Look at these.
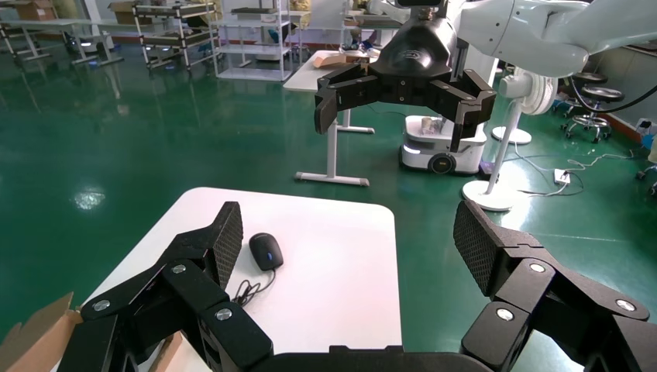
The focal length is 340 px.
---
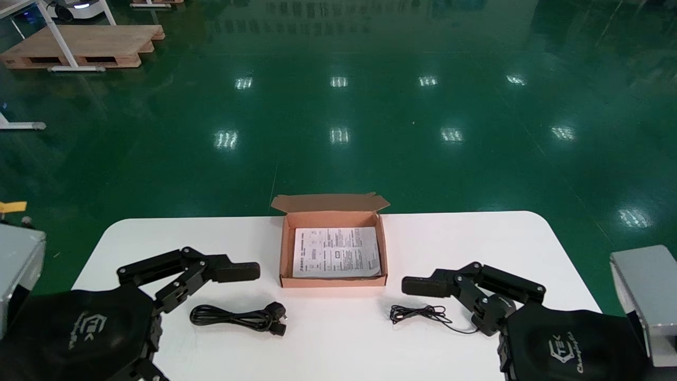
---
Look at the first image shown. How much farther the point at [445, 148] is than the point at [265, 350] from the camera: 255.8cm.
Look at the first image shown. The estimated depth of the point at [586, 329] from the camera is 9.6cm.
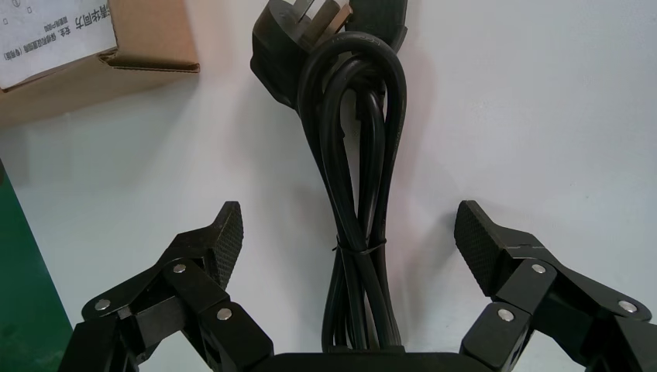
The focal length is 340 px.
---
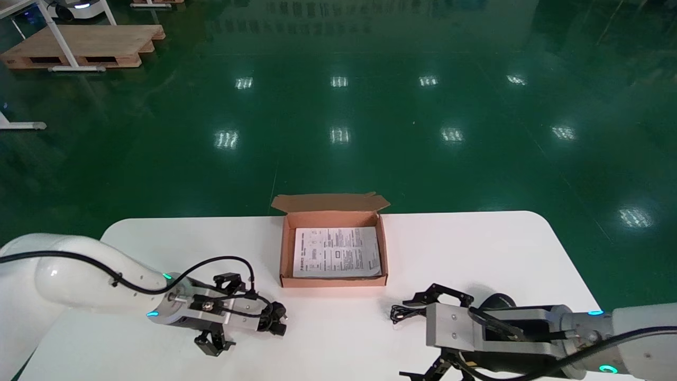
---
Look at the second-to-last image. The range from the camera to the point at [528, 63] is 13.8cm.
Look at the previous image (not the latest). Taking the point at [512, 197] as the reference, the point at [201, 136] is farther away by 4.5cm.
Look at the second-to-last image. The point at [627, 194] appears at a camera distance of 13.8cm.
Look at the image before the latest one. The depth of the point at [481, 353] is 7.3cm.
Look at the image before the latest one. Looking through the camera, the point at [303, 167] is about 18.2cm away.
